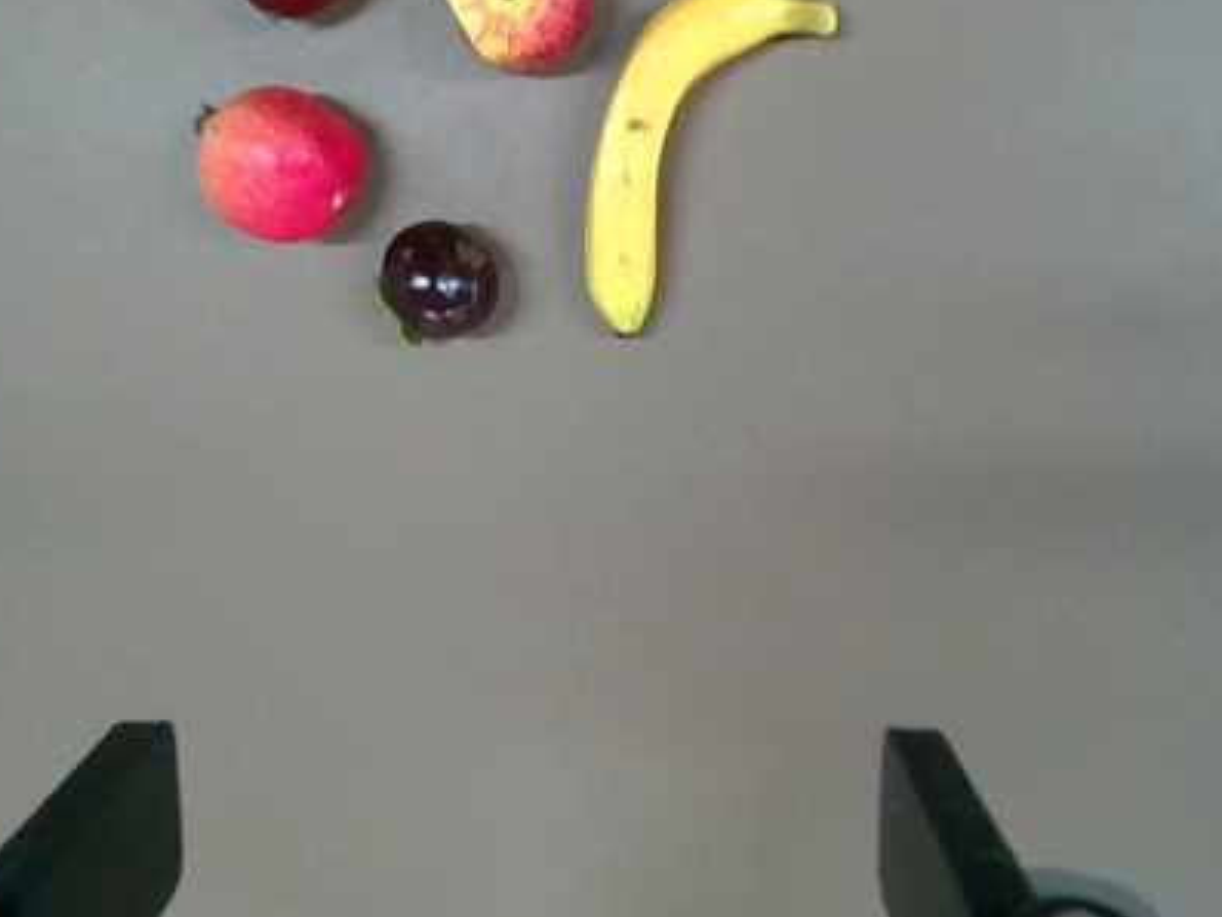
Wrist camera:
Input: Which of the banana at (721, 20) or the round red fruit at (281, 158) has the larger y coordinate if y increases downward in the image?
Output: the round red fruit
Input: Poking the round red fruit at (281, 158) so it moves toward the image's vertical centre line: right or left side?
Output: left
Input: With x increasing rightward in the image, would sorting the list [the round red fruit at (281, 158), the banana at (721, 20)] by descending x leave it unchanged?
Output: no
